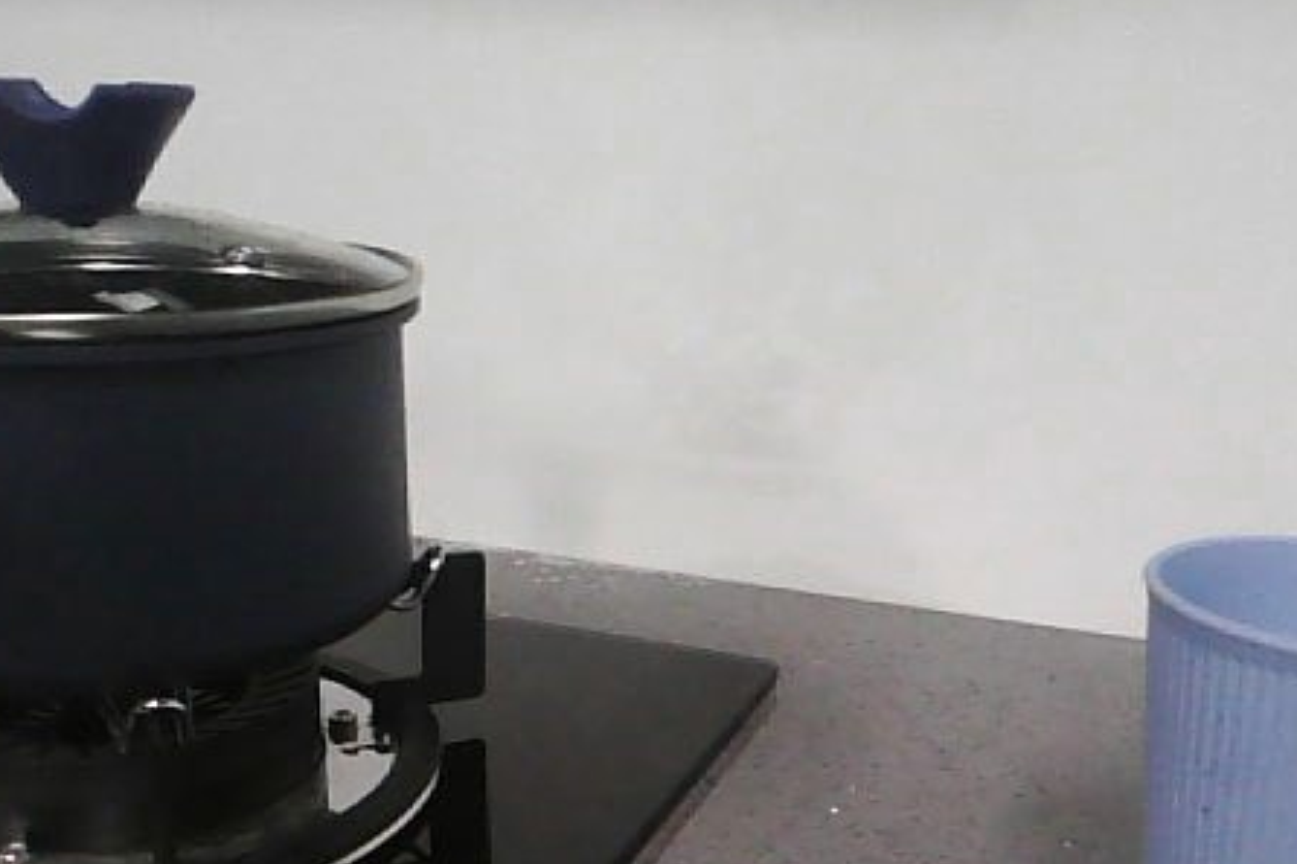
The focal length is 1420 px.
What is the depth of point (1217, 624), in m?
0.284
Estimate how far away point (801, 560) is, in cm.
62.4
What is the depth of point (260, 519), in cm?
33.4
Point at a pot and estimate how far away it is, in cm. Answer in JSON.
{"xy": [88, 432], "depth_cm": 30.6}
